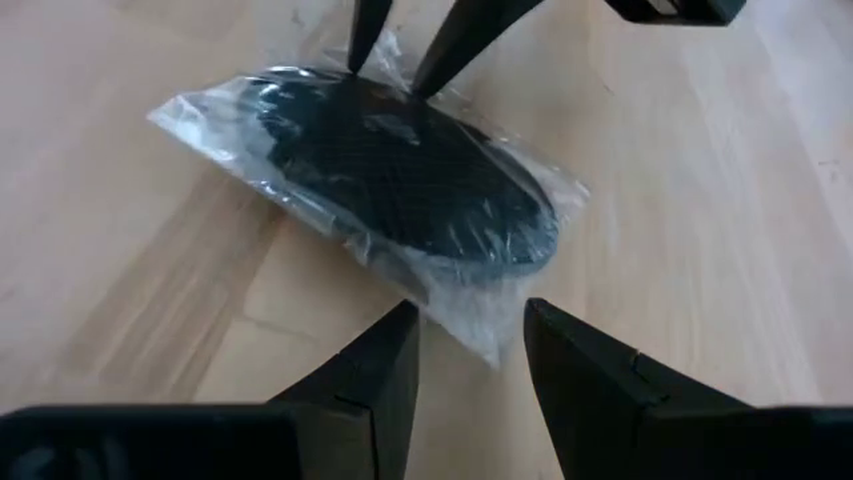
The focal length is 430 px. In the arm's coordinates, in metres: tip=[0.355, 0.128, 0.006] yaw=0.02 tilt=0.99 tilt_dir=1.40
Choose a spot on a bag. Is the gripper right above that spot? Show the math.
Bag: at (487, 332)
Where the gripper would land: (458, 333)
Error right in the picture ≈ 0.009 m
Error up in the picture ≈ 0.002 m
Picture right, in the arm's axes = (cos(yaw), sin(yaw)) = (cos(0.02), sin(0.02)) = (1.000, 0.020)
Picture up, in the arm's axes = (-sin(yaw), cos(yaw)) = (-0.020, 1.000)
Move = error right × picture right + error up × picture up = 0.009 × (1.000, 0.020) + 0.002 × (-0.020, 1.000) = (0.009, 0.002) m
Target = tip + move = (0.355, 0.128) + (0.009, 0.002) = (0.364, 0.130) m
Length of the move = √(0.009² + 0.002²) = 0.009 m
Lined up (within 0.02 m)? 0.009 < 0.02, so yes
